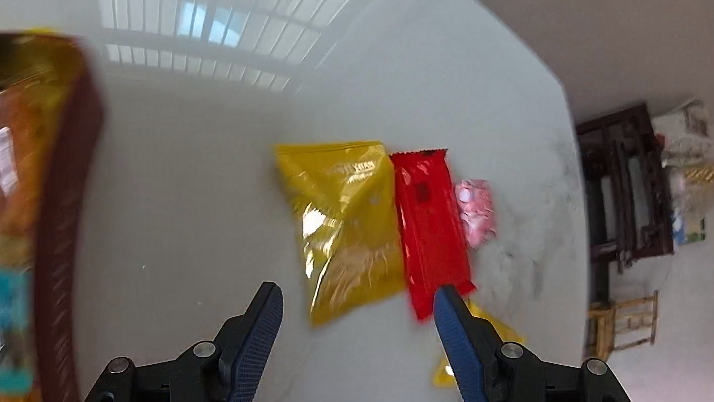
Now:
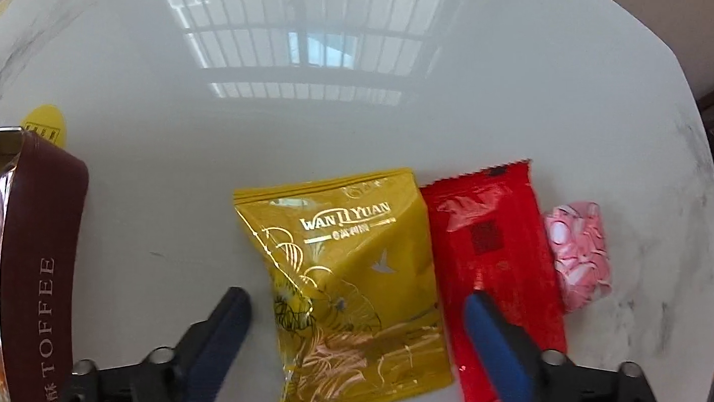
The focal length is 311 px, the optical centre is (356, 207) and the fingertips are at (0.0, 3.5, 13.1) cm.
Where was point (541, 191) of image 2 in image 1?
[451, 169]
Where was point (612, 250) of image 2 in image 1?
[497, 212]
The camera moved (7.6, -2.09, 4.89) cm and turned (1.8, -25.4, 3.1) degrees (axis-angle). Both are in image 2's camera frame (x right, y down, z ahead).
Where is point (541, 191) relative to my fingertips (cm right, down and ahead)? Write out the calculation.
Match in image 1: (451, 169)
Lens distortion: too large to triangulate
Estimated depth ≈ 14.1 cm
Right of the camera ≈ 9.7 cm
Down from the camera ≈ -0.8 cm
Offset = (right, down, depth) − fingertips = (9.7, -0.8, 14.1) − (0.0, 3.5, 13.1) = (9.7, -4.3, 1.0) cm
Between the fingers? no
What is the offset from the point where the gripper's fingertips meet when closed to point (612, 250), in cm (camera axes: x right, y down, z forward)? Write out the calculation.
Match in image 1: (497, 212)
Lens distortion: too large to triangulate
Estimated depth ≈ 13.8 cm
Right of the camera ≈ 15.4 cm
Down from the camera ≈ 2.6 cm
Offset = (right, down, depth) − fingertips = (15.4, 2.6, 13.8) − (0.0, 3.5, 13.1) = (15.4, -0.9, 0.7) cm
Between the fingers? no
